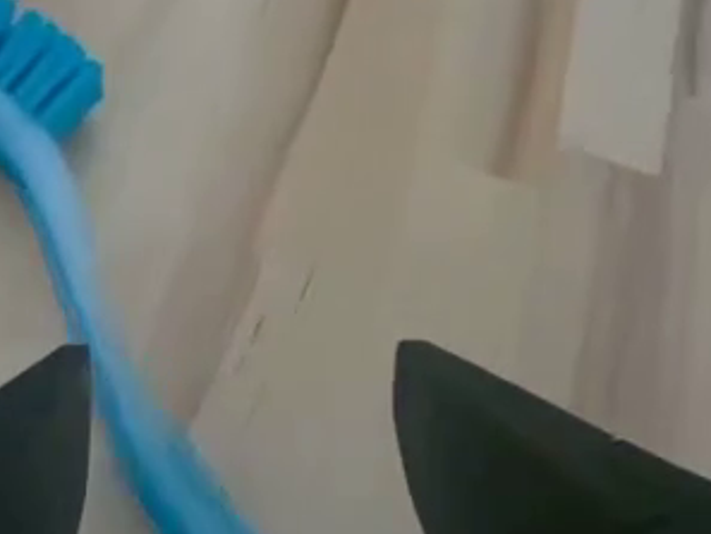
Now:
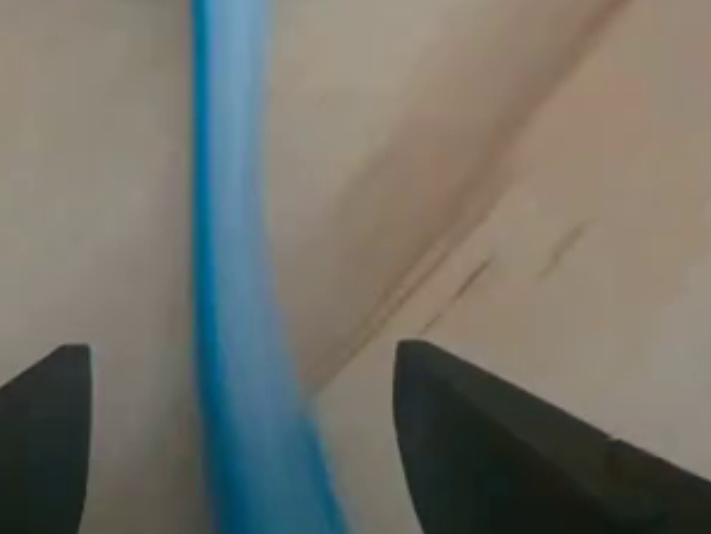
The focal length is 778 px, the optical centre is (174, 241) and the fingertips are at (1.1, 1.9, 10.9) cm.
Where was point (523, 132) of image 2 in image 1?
[262, 223]
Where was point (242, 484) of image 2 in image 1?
[164, 500]
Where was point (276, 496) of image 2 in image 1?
[182, 498]
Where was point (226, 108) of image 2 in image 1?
[80, 282]
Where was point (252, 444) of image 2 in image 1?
[157, 470]
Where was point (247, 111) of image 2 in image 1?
[94, 278]
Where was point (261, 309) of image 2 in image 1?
[137, 388]
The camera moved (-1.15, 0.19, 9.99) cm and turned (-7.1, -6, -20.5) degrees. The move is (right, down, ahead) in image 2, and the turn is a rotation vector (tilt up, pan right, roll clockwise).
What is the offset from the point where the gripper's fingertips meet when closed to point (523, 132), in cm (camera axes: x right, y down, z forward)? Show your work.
In image 1: (262, 223)
Lens distortion: small
Without the rotation = (262, 223) rotated by (7.1, 6, 20.5) degrees = (363, 174)
Shift in x = 363 - 523 = -160 px
Pixels from centre = 363 - 174 = 189 px
Depth = (focal length × move right - pixels from centre × move ahead) / shift = (778 × (-1.15) - 189 × 9.99) / (-160) = (-894.7 - 1888.11) / (-160) = -2782.81 / (-160) = 17.4 cm
Right of the camera = (x - centre x) × depth / focal length = (523 - 174) × 17.4 / 778 = 7.8 cm
Down from the camera = (y - centre y) × depth / focal length = (132 - 241) × 17.4 / 778 = -2.4 cm
Offset = (right, down, depth) - fingertips = (7.8, -2.4, 17.4) - (1.1, 1.9, 10.9) = (6.7, -4.3, 6.5) cm
Between the fingers? no
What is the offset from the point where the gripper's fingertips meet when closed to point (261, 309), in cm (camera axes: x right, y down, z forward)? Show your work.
In image 1: (137, 388)
Lens distortion: small
Without the rotation = (137, 388) rotated by (7.1, 6, 20.5) degrees = (185, 284)
Shift in x = 185 - 261 = -76 px
Pixels from centre = 185 - 174 = 11 px
Depth = (focal length × move right - pixels from centre × move ahead) / shift = (778 × (-1.15) - 11 × 9.99) / (-76) = (-894.7 - 109.89) / (-76) = -1004.59 / (-76) = 13.2 cm
Right of the camera = (x - centre x) × depth / focal length = (261 - 174) × 13.2 / 778 = 1.5 cm
Down from the camera = (y - centre y) × depth / focal length = (309 - 241) × 13.2 / 778 = 1.2 cm
Offset = (right, down, depth) - fingertips = (1.5, 1.2, 13.2) - (1.1, 1.9, 10.9) = (0.4, -0.7, 2.3) cm
Between the fingers? no
